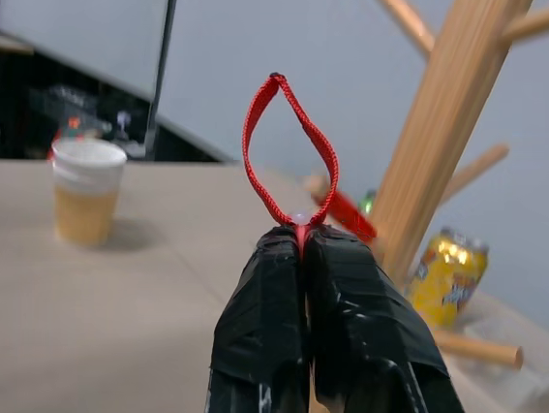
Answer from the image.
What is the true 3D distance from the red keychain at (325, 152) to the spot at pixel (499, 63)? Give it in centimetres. Around 8.2 centimetres.
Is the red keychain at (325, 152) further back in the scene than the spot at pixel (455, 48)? No.
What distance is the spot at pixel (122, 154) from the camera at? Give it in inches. Around 15.4 inches.
